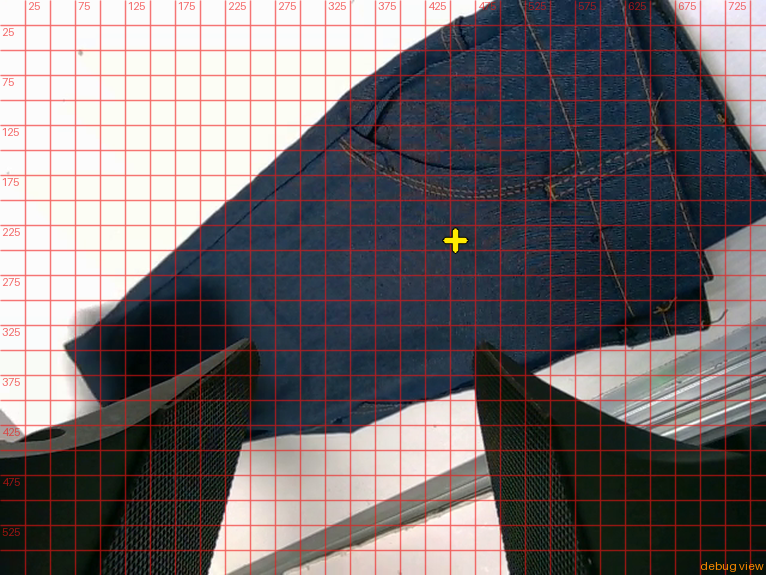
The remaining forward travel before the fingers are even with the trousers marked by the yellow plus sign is 13 centimeters.
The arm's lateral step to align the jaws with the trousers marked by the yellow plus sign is 5 centimeters right.
